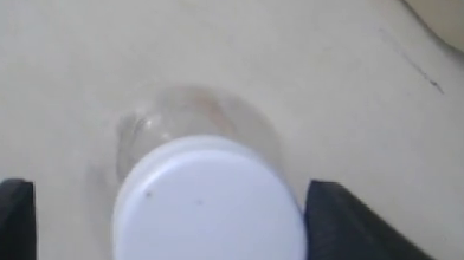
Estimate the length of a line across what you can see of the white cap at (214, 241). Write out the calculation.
Actual span ≈ 3.8 cm
Opposite edges: (113, 241), (305, 241)
Span in the image = 305 - 113 = 192 px
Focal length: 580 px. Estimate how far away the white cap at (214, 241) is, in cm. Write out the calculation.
Distance = focal length * actual span / span in the image = 580 * 3.8 / 192 = 11.5 cm
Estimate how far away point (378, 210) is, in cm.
27.5
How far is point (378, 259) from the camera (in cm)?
8.7
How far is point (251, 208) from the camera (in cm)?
11.4
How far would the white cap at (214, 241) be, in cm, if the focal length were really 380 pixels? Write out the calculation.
Distance = focal length * actual span / span in the image = 380 * 3.8 / 192 = 7.5 cm
